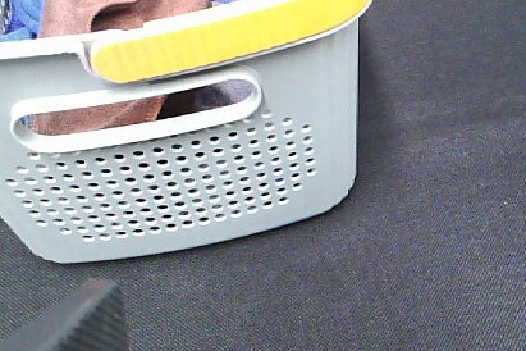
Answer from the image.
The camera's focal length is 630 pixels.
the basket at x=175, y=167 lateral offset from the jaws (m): left 0.081
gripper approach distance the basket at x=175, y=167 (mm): 230
